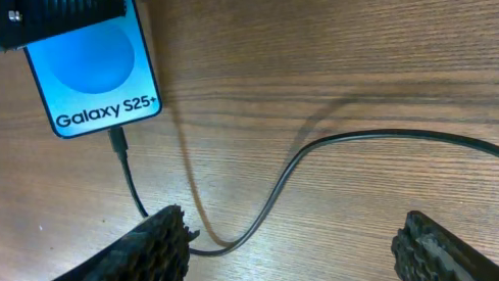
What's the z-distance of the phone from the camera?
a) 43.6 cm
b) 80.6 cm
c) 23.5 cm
c
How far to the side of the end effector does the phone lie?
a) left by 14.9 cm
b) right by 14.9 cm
a
